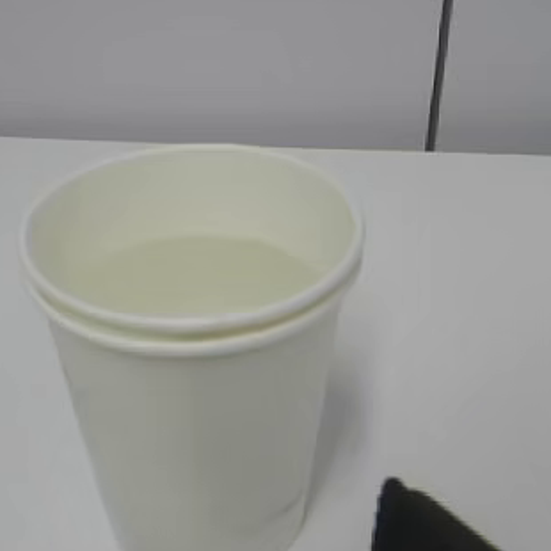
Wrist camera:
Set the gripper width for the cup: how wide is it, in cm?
6.0
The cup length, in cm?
10.3
